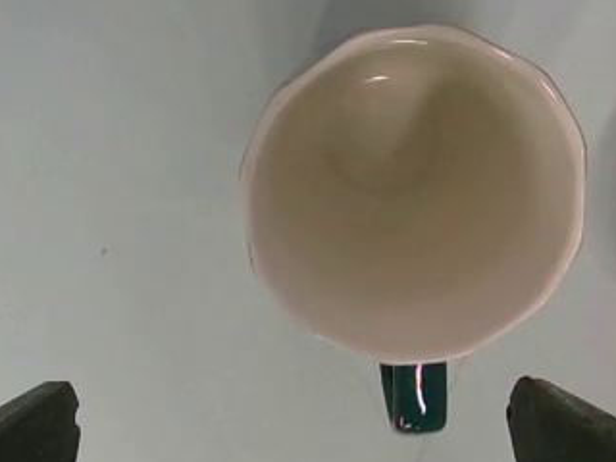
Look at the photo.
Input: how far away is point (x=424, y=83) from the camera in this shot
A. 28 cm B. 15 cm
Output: A.
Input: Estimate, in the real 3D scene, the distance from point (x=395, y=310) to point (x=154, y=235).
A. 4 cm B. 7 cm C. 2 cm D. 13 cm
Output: D.
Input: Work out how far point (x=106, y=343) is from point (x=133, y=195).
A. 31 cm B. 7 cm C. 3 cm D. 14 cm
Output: B.
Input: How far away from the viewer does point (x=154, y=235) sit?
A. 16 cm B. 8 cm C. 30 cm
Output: C.
